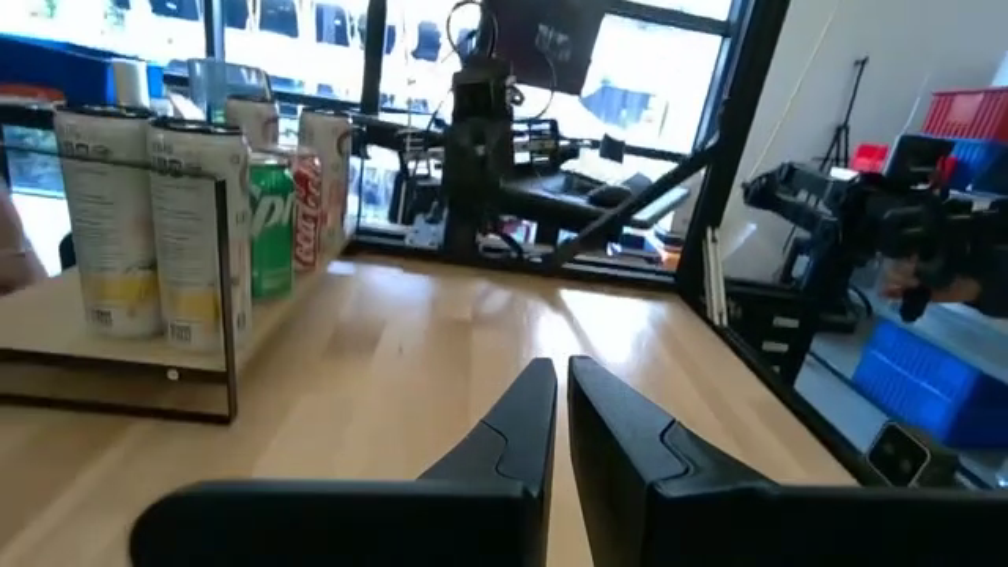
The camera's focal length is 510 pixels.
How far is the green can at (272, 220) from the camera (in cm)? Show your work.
True span ≈ 12.2 cm
Edges: (271, 154), (274, 296)
Span in the image = sqrt((274 - 271)^2 + (296 - 154)^2) = 142 px
Distance = focal length * true span / span in the image = 510 * 12.2 / 142 = 43.8 cm
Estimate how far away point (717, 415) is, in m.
0.488
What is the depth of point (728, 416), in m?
0.488
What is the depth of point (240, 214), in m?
0.344
